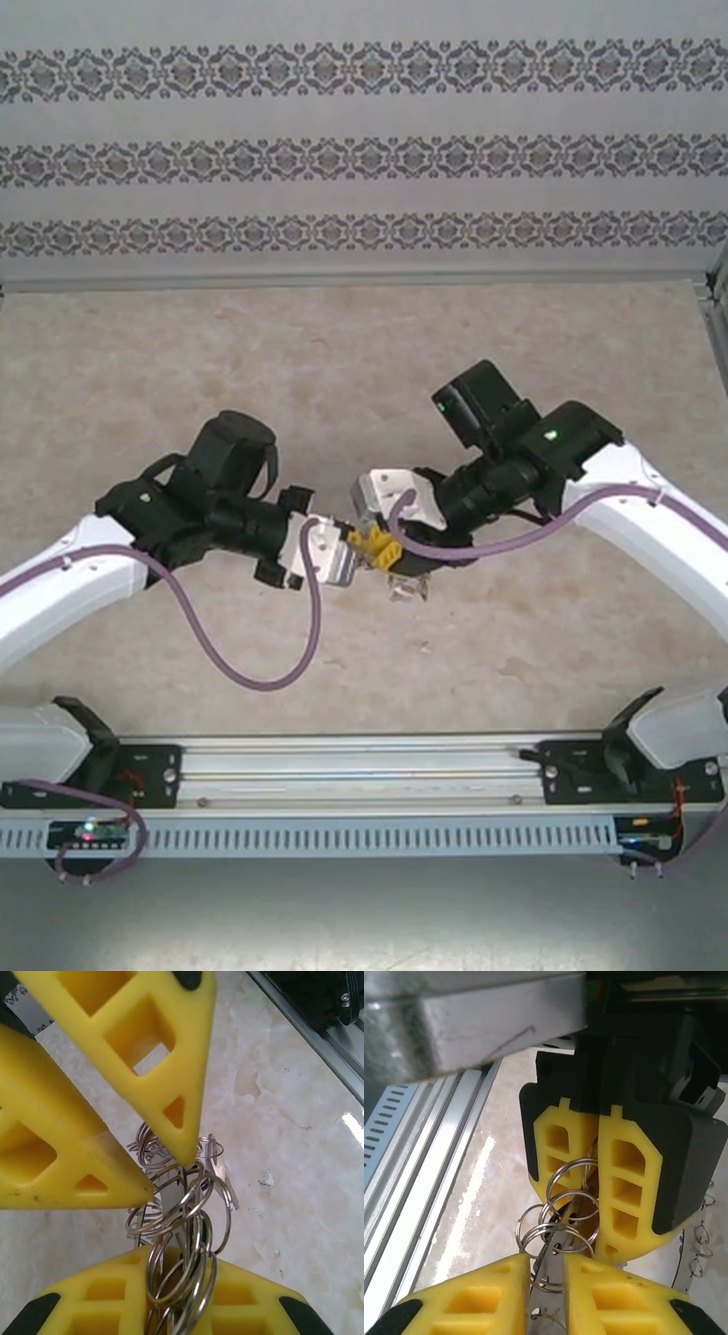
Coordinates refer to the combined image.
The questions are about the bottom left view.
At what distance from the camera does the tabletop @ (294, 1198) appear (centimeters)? 25.9 centimeters.
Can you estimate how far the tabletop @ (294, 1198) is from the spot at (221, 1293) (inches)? Somewhere around 8.2 inches.
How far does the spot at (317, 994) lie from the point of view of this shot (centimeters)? It's 32.3 centimeters away.
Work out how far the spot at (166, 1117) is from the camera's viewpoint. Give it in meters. The spot at (166, 1117) sits about 0.058 meters away.
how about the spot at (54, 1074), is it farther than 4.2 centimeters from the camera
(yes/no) Yes.
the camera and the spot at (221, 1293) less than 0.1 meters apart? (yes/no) Yes.
